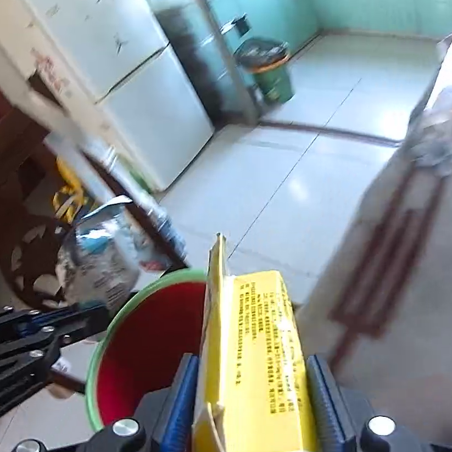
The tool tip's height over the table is 11.0 cm.
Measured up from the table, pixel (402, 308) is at 0.0 cm.
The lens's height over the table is 23.2 cm.
